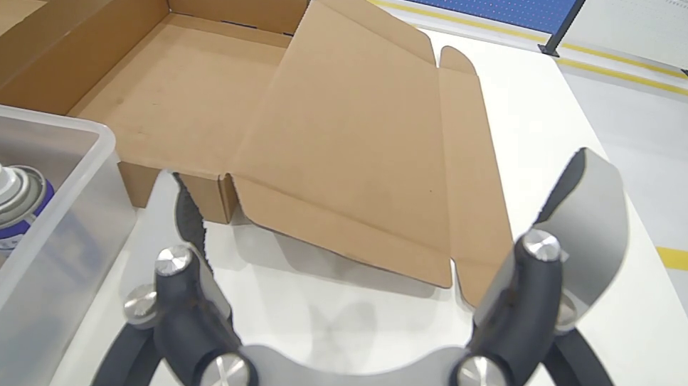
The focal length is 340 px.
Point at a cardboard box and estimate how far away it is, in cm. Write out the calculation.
Position in the image: (358, 148)
Opposite edges: (56, 43), (497, 172)
Span in pixels = sqrt((497 - 56)**2 + (172 - 43)**2) = 459 px
Actual span ~ 48.2 cm
Depth = focal length * actual span / span in pixels = 340 * 48.2 / 459 = 35.7 cm
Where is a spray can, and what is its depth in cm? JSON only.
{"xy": [4, 197], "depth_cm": 16.9}
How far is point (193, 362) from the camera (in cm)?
6.2
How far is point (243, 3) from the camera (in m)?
0.471
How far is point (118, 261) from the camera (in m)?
0.257
